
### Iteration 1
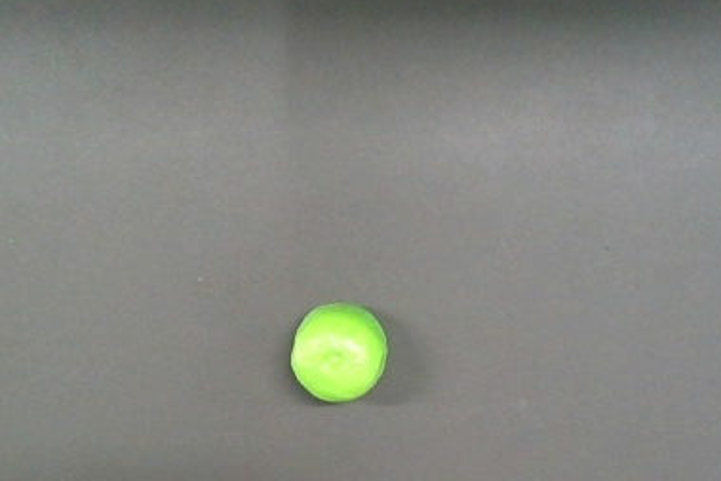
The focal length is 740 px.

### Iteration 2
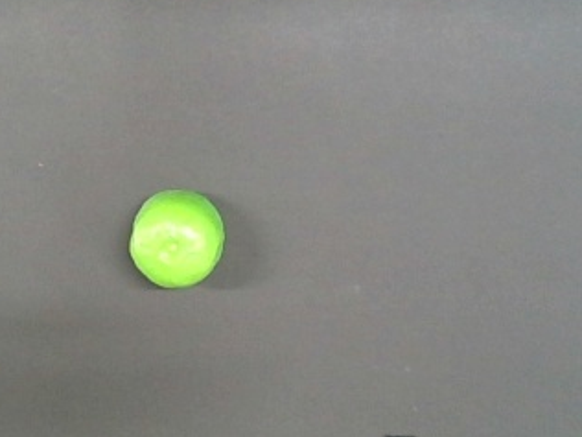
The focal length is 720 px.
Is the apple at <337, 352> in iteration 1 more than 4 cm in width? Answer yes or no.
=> yes
